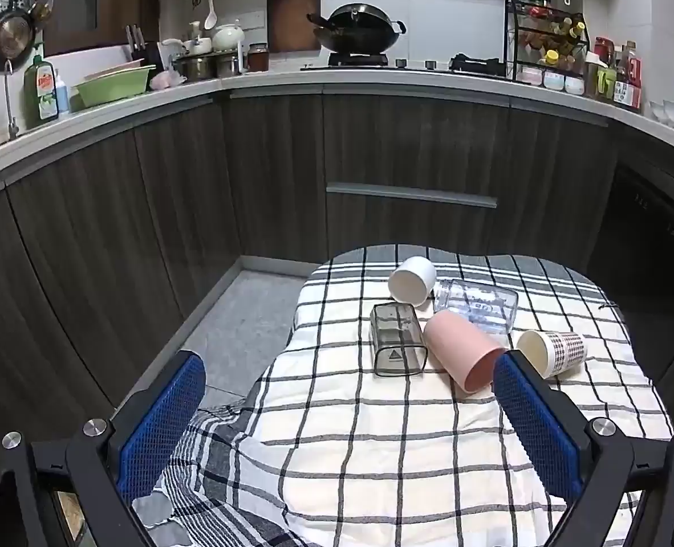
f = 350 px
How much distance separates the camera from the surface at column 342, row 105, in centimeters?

Somewhere near 103.0 centimeters.

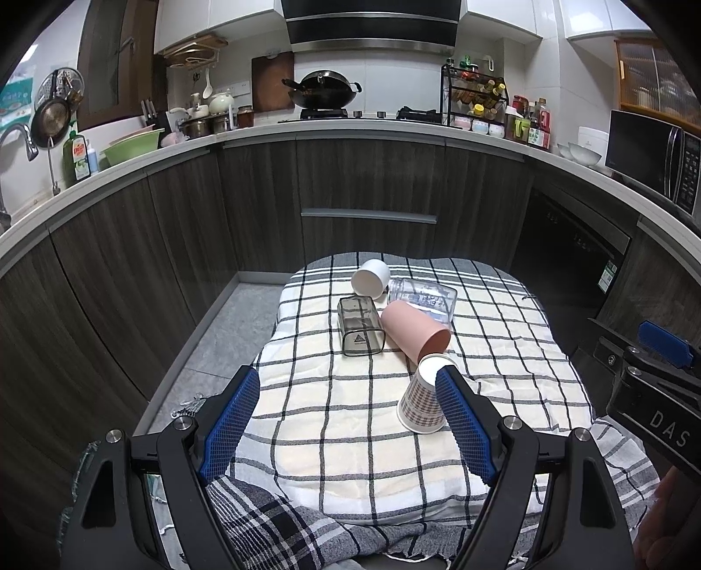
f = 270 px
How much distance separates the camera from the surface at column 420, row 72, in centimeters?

Somewhere near 109.1 centimeters.

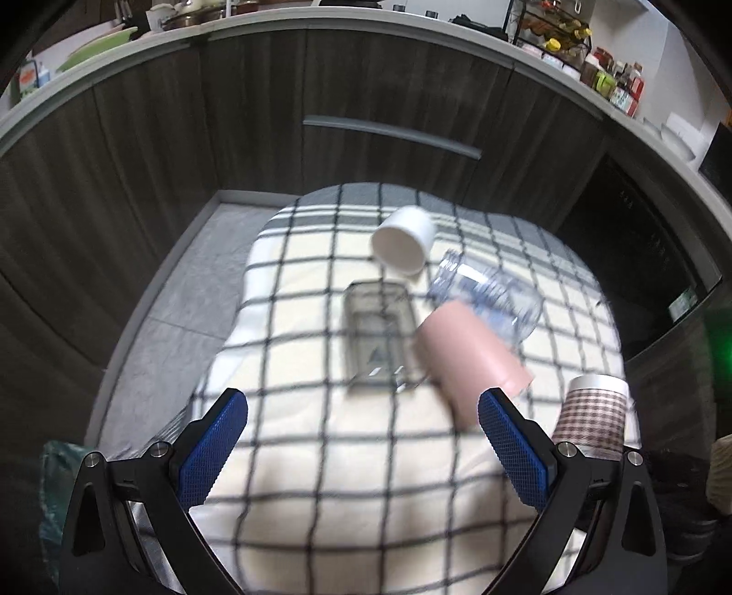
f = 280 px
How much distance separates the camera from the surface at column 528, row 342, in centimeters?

Somewhere near 31.1 centimeters.

